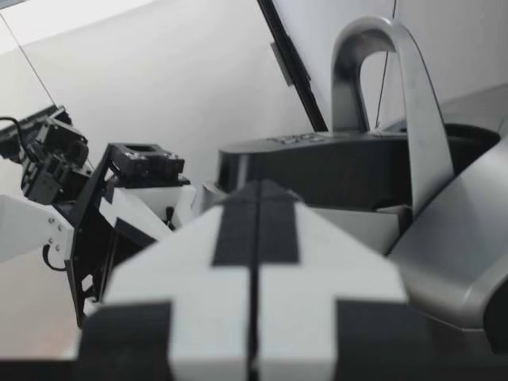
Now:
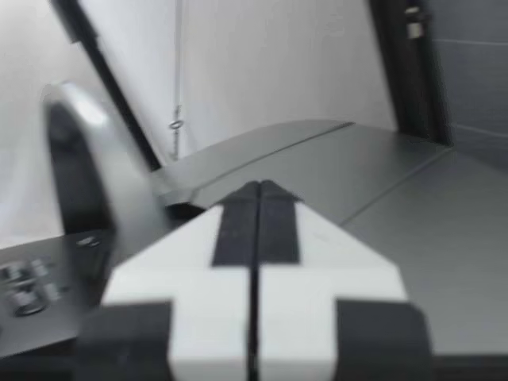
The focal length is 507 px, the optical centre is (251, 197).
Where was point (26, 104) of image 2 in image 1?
[249, 137]
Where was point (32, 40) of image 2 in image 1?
[258, 87]
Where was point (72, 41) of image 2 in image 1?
[289, 84]
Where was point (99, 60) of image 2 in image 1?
[308, 99]
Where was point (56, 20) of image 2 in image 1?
[278, 70]
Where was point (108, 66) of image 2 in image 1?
[315, 103]
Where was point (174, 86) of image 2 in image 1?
[373, 108]
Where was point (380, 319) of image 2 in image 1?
on the gripper
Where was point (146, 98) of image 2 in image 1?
hidden
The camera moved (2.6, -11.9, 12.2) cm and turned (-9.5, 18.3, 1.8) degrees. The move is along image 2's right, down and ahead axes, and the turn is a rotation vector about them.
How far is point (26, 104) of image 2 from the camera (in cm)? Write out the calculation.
Match in image 1: (249, 137)
Lens distortion: small
With the camera's turn undone = (249, 137) rotated by (9.5, -18.3, -1.8) degrees = (74, 45)
Parallax in y = 45 - 104 = -59 px
Pixels from centre = 45 - 197 = -152 px
Depth = (focal length * move down - pixels from centre * move ahead) / parallax = (507 * (-11.9) - (-152) * 12.2) / (-59) = (-6033.3 - (-1854.4)) / (-59) = -4178.9 / (-59) = 70.8 cm
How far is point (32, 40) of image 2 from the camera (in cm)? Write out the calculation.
Match in image 1: (258, 87)
Lens distortion: small
With the camera's turn undone = (258, 87) rotated by (9.5, -18.3, -1.8) degrees = (81, -12)
Parallax in y = -12 - 40 = -52 px
Pixels from centre = -12 - 197 = -209 px
Depth = (focal length * move down - pixels from centre * move ahead) / parallax = (507 * (-11.9) - (-209) * 12.2) / (-52) = (-6033.3 - (-2549.8)) / (-52) = -3483.5 / (-52) = 67.0 cm
